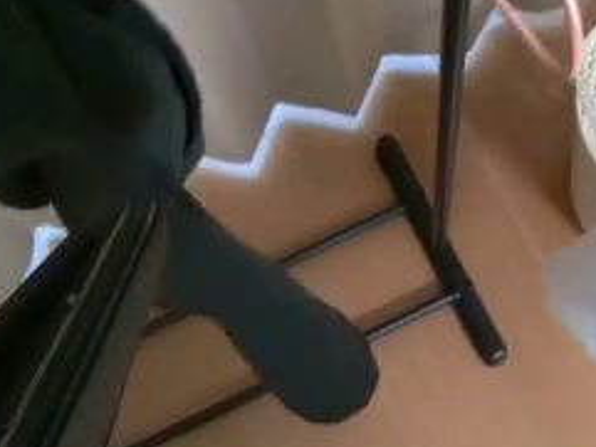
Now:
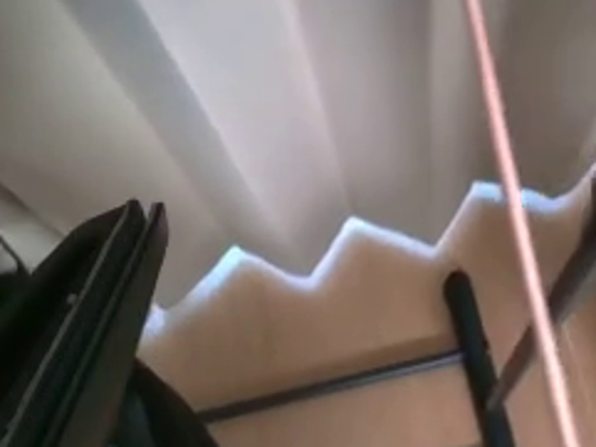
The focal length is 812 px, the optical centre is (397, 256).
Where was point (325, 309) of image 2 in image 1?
[273, 190]
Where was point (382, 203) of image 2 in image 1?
[304, 85]
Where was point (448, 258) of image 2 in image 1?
[371, 125]
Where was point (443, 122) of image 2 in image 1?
out of view
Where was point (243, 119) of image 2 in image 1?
[166, 5]
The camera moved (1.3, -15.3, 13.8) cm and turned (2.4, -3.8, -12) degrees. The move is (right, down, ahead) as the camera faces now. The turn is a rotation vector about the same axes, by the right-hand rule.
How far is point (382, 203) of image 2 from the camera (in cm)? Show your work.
Same point in image 1: (304, 85)
Lens distortion: small
Corrected for the turn = (304, 85) rotated by (-2.4, 3.8, 12) degrees = (392, 111)
Disparity in y = 111 - 203 = -92 px
Pixels from centre = 111 - 256 = -145 px
Depth = (focal length × move down - pixels from centre × move ahead) / disparity = (812 × (-15.3) - (-145) × 13.8) / (-92) = (-12423.6 - (-2001)) / (-92) = -10422.6 / (-92) = 113.3 cm
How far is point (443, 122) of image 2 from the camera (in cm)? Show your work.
Same point in image 1: out of view, so can't triangulate
Depth ≈ 90.7 cm
